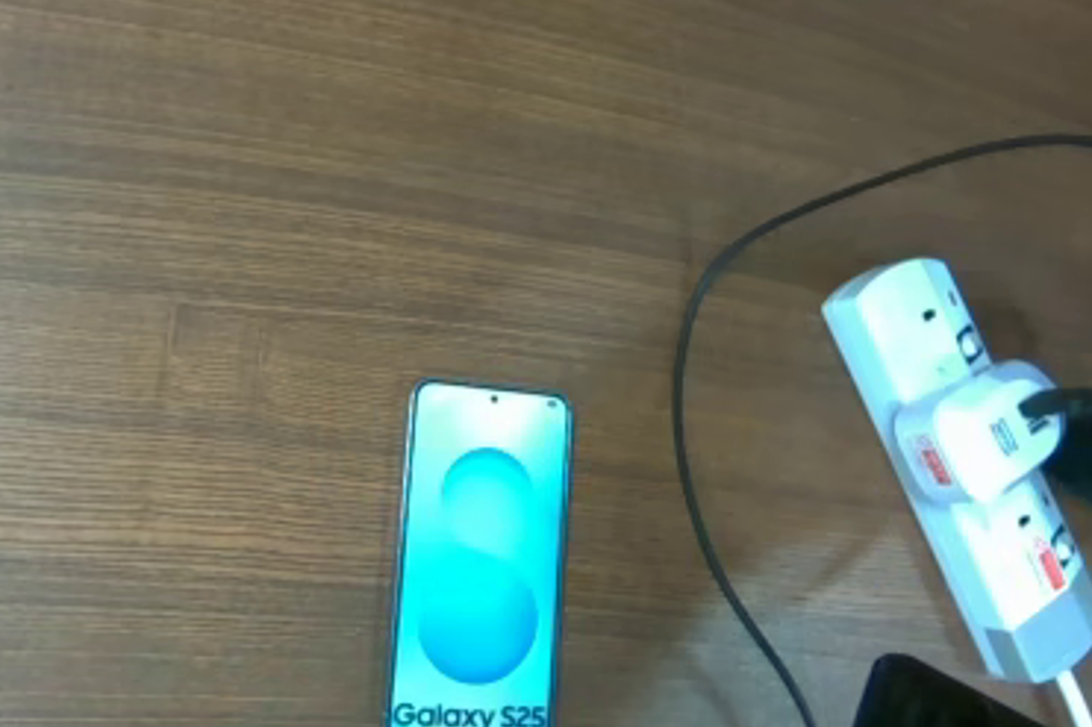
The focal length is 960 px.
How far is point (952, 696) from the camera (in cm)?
8.1
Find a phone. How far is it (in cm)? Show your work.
Location: (493, 434)
Opposite edges: (399, 562), (561, 572)
Span in pixels = sqrt((561 - 399)^2 + (572 - 562)^2) = 162 px
Physical span: about 6.9 cm
Depth = focal length * physical span / span in pixels = 960 * 6.9 / 162 = 40.9 cm
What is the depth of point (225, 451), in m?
0.378
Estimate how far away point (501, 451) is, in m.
0.399
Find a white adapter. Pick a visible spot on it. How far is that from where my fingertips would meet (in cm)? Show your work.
Where the fingertips would meet: at (395, 705), depth: about 9.5 cm
White adapter: at (937, 392), depth: about 42.7 cm
Ahead = object depth - fingertip depth = 42.7 - 9.5 = 33.2 cm
Right of the fingertips: about 24.0 cm
Down from the fingertips: about -2.2 cm
Distance = sqrt(ahead^2 + right^2 + down^2) = sqrt(33.2^2 + 24.0^2 + (-2.2)^2) = 41.0 cm
